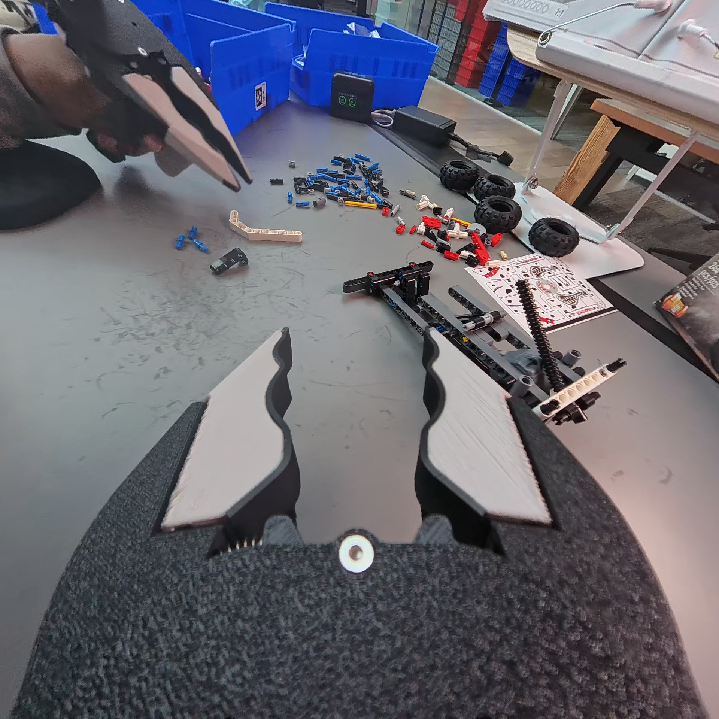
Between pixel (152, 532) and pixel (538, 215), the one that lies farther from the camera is pixel (538, 215).
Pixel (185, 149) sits 26.2 cm from the camera.
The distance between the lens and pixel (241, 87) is 41.5 cm.
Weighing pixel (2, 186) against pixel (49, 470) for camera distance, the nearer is pixel (49, 470).
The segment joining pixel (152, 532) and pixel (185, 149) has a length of 31.7 cm.
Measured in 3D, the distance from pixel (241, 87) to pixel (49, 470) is 50.3 cm.
